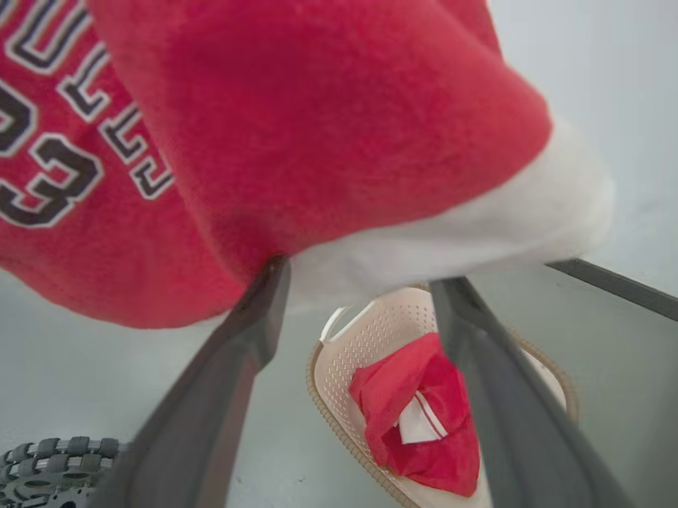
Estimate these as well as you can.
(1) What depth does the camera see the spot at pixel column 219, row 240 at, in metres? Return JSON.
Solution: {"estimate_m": 0.106}
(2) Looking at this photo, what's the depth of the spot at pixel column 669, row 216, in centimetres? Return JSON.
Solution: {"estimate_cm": 44.7}
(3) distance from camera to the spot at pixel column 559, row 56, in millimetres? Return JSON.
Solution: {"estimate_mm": 459}
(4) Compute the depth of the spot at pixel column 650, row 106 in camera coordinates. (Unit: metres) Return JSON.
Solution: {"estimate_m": 0.403}
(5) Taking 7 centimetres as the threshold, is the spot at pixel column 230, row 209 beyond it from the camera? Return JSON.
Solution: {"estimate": true}
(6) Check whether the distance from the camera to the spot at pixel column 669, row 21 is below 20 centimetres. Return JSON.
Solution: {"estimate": false}
